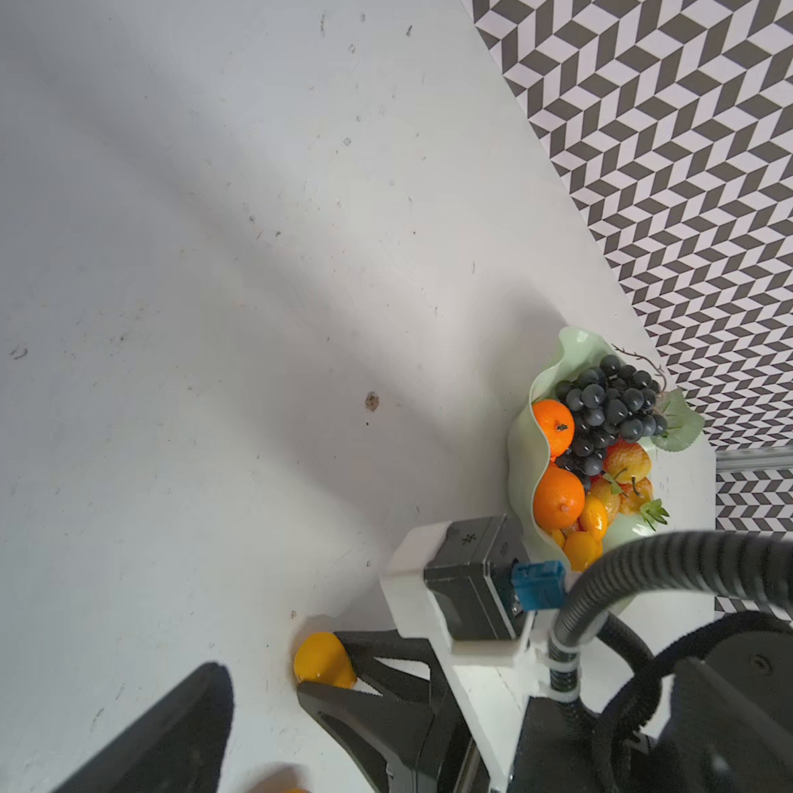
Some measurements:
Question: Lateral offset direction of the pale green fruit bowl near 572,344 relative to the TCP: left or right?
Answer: It's right for the pale green fruit bowl near 572,344.

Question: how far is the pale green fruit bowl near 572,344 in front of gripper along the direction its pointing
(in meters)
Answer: Roughly 0.306 meters ahead of the tips.

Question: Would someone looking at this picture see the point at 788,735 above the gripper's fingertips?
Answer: No.

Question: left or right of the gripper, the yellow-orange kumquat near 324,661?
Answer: I'm going with left.

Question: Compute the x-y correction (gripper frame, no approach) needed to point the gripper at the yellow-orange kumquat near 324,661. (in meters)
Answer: To center the yellow-orange kumquat near 324,661 on the tool axis, the gripper moves 0.054 meters to the left and 0.125 meters down.

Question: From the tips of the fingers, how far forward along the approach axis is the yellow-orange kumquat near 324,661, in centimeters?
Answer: Still 9.3 centimeters.

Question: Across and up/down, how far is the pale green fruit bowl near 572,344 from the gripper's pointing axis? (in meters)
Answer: To line the gripper up with the pale green fruit bowl near 572,344 in its own frame, it should move 0.124 meters to the right and 0.036 meters down.

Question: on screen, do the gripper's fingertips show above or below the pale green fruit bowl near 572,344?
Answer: In the photo, the gripper's fingertips are below the pale green fruit bowl near 572,344.

